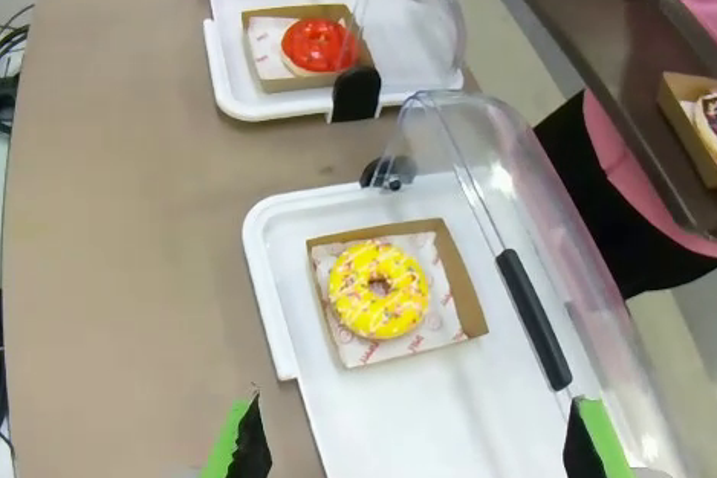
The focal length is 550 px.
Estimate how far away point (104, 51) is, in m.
0.599
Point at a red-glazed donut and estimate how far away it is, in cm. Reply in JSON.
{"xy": [317, 45], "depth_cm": 63.1}
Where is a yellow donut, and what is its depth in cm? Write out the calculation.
Location: (370, 315)
Endpoints: (329, 289), (427, 289)
Apparent size = 427 − 329 = 98 px
Real size ≈ 9.0 cm
Depth = focal length × real size / apparent size = 550 × 9.0 / 98 = 50.5 cm
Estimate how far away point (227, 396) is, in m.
0.453
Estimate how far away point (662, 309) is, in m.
1.810
